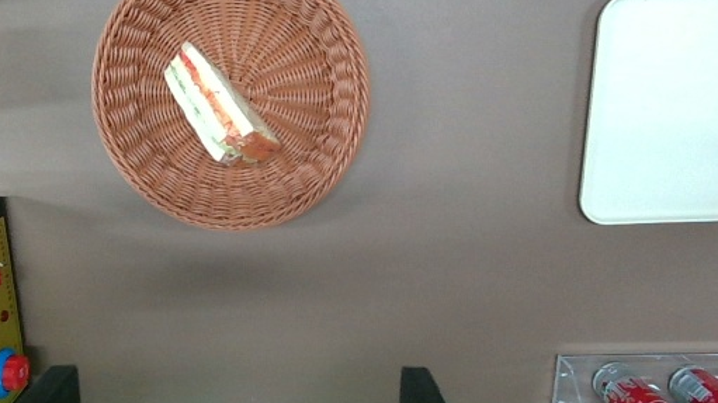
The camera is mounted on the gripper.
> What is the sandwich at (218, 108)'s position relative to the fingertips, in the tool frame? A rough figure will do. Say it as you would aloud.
left: fifty millimetres, up: seventy-nine millimetres and forward: three hundred eighty-five millimetres
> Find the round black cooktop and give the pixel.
round black cooktop not visible
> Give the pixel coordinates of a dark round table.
not in view
